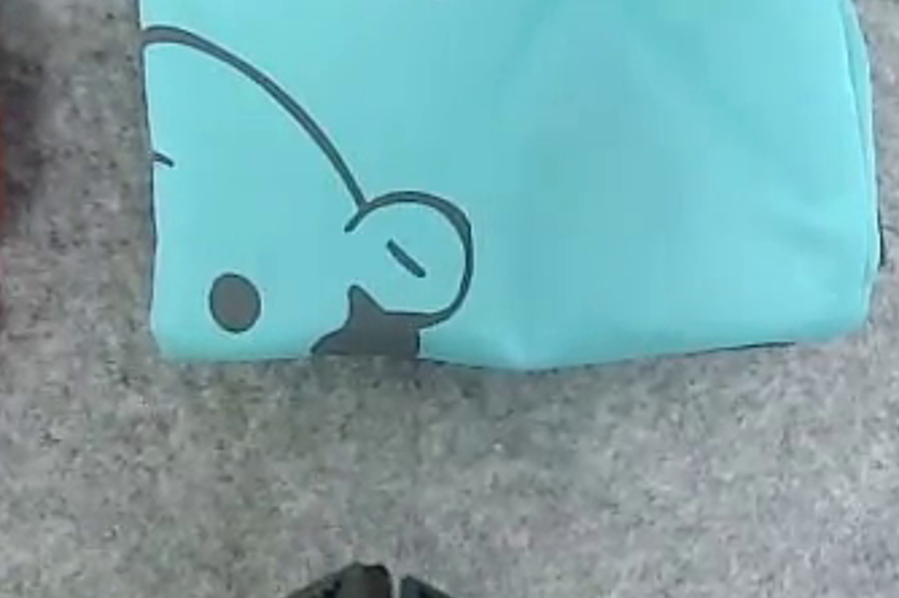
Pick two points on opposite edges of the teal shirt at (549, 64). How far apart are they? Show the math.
Physical size ≈ 14.1 cm
Opposite edges: (144, 64), (868, 64)
Apparent size = 868 − 144 = 724 px
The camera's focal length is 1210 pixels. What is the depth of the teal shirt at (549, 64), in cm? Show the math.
Depth = focal length × physical size / apparent size = 1210 × 14.1 / 724 = 23.6 cm
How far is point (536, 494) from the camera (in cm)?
28.2
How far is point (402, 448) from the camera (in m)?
0.276
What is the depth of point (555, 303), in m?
0.241
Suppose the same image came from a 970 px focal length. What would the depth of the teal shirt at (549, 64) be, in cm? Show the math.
Depth = focal length × physical size / apparent size = 970 × 14.1 / 724 = 18.9 cm
